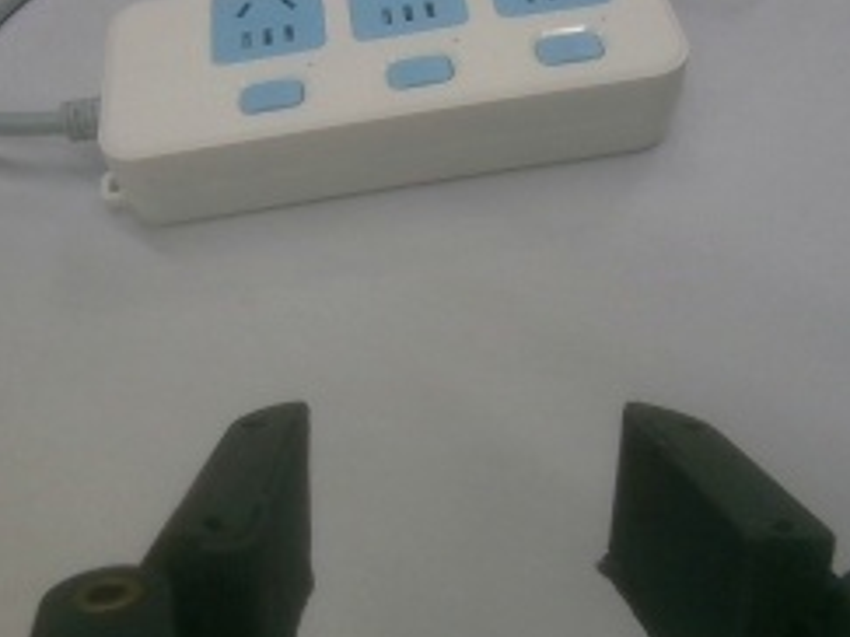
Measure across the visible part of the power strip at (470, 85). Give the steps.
True size ≈ 16.3 cm
Edges: (104, 113), (682, 69)
Apparent size = sqrt((682 - 104)^2 + (113 - 69)^2) = 580 px
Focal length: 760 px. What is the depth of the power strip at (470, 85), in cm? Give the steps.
Depth = focal length * true size / apparent size = 760 * 16.3 / 580 = 21.4 cm
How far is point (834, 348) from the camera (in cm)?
19.7
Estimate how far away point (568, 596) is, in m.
0.174
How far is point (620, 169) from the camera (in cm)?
23.0
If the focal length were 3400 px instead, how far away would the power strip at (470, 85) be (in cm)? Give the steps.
Depth = focal length * true size / apparent size = 3400 * 16.3 / 580 = 95.6 cm
